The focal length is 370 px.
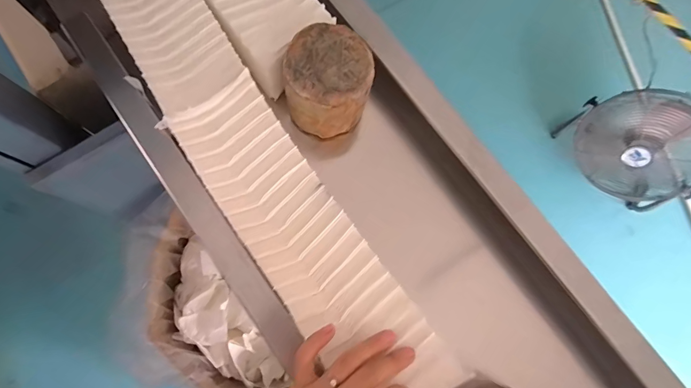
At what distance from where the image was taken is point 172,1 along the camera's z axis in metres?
0.41

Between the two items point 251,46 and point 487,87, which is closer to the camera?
point 251,46

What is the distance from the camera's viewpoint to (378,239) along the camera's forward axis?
0.63 m

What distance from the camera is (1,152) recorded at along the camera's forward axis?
526mm

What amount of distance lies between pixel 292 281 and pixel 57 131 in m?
0.65

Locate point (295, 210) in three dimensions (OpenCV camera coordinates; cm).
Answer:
(-5.0, 1.7, 36.2)

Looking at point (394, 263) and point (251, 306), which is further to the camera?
point (394, 263)

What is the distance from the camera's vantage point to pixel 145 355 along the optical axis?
0.74 meters

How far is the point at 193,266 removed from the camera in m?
0.82

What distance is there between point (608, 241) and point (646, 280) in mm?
208

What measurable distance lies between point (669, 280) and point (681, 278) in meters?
0.04

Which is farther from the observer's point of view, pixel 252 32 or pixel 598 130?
pixel 598 130

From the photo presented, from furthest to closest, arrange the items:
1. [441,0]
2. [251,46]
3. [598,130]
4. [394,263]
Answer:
[441,0] → [598,130] → [394,263] → [251,46]

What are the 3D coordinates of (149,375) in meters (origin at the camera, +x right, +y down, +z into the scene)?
(-0.427, 0.397, 0.777)

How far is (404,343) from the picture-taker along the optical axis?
336 millimetres

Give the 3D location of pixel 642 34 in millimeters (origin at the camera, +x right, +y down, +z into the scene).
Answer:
(1108, -595, 1447)

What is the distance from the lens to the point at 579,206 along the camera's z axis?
1529mm

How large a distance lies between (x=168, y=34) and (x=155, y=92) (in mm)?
68

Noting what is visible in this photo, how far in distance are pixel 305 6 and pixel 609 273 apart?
168.7cm

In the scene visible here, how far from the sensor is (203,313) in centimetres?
80.1

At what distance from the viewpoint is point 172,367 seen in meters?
0.71

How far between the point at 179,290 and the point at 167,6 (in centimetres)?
63.5

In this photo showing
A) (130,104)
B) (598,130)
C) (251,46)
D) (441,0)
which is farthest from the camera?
(441,0)
